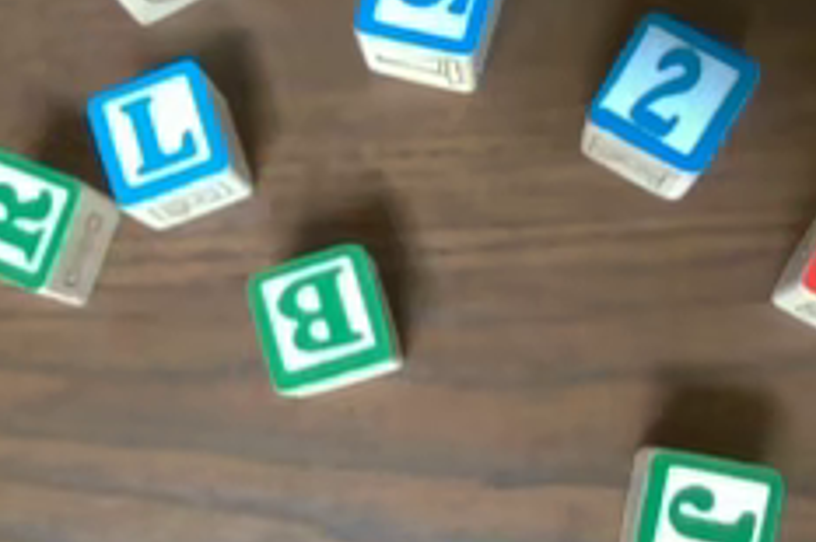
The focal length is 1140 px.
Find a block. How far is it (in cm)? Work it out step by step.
Pixel: (681, 82)
Endpoints: (613, 74), (721, 138)
Size in the image = √((721 − 613)² + (138 − 74)²) = 126 px
Physical size ≈ 2.9 cm
Depth = focal length × physical size ÷ size in the image = 1140 × 2.9 ÷ 126 = 26.2 cm
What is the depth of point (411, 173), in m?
0.301
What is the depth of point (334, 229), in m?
0.305
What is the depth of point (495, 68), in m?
0.298
